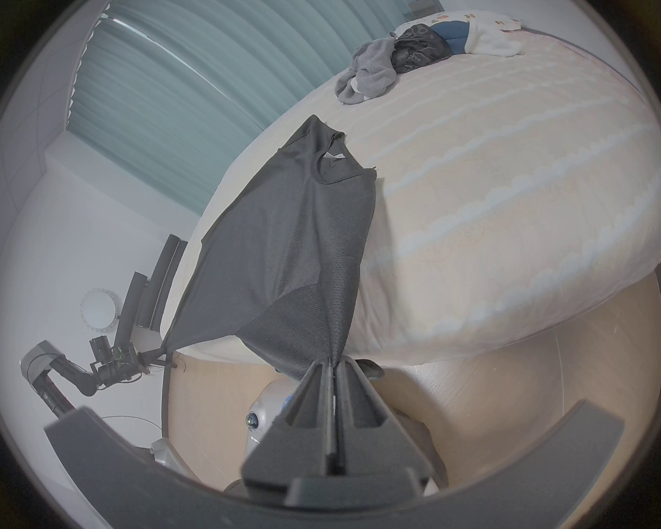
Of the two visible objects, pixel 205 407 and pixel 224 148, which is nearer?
pixel 205 407

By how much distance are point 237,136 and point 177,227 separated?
1.503m

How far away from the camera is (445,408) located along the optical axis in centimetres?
34.2

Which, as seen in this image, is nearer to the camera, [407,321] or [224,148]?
[407,321]

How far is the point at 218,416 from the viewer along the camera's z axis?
0.795m

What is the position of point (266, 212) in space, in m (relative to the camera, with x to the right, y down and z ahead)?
(-0.122, -0.098, 0.326)

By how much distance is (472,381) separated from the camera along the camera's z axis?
335mm

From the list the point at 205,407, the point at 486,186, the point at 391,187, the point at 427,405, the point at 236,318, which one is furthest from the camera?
the point at 205,407

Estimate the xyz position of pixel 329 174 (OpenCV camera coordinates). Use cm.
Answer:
(-0.2, -12.7, 23.9)

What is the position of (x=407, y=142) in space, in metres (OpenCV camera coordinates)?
(0.102, -0.162, 0.200)

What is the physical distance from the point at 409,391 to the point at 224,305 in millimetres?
509

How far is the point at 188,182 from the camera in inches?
68.58

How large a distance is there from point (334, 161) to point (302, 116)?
1.843ft

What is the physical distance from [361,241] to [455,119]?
0.215 meters

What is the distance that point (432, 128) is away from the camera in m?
0.183

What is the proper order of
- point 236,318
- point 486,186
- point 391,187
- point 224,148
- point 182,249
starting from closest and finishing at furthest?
1. point 486,186
2. point 391,187
3. point 236,318
4. point 224,148
5. point 182,249

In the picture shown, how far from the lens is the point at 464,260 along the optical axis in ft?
0.384

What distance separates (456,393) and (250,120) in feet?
7.007

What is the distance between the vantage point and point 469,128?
5.89 inches

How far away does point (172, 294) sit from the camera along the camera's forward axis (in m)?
0.676

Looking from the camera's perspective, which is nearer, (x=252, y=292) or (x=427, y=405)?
(x=252, y=292)

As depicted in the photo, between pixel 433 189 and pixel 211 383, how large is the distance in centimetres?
151.1

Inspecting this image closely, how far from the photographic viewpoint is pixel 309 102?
0.693 metres
